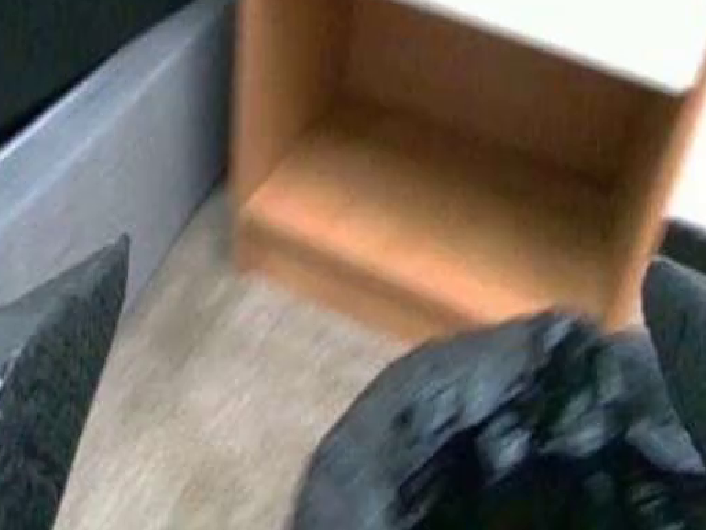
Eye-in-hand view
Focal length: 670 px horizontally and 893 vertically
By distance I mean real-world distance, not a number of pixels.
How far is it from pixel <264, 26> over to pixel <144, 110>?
Straight-line distance, pixel <264, 26> to pixel <144, 110>: 12.9 centimetres.

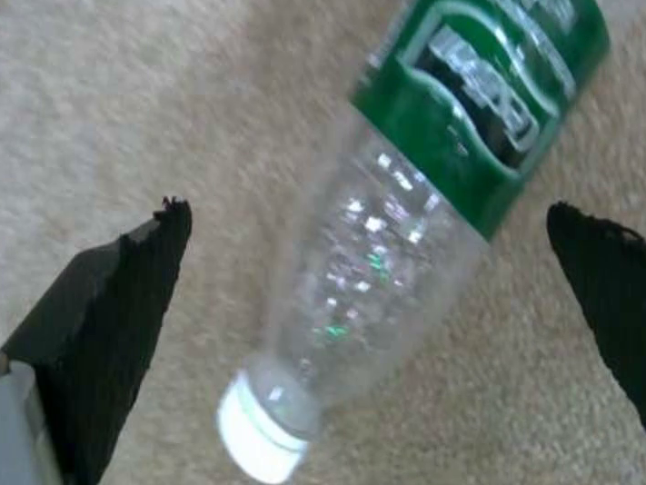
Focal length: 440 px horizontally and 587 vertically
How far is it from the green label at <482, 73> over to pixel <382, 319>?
Straight-line distance, the green label at <482, 73> to pixel <382, 319>: 5.9 centimetres.

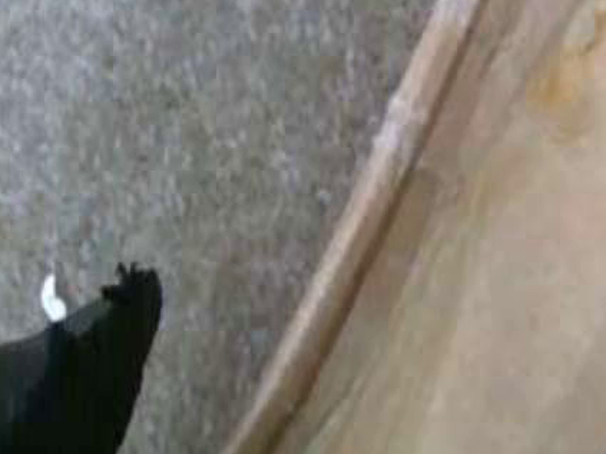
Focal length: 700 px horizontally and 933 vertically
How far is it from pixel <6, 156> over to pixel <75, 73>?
Straight-line distance, pixel <6, 156> to pixel <75, 73>: 2.0 centimetres.

